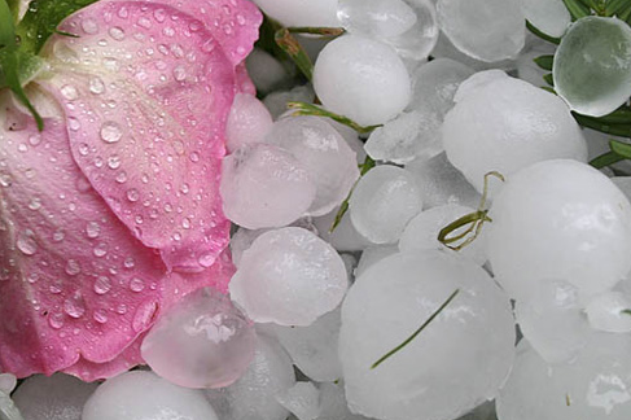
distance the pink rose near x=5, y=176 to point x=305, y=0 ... 6.7 cm
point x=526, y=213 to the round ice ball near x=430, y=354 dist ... 2.5 cm
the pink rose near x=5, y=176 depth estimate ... 26.5 cm
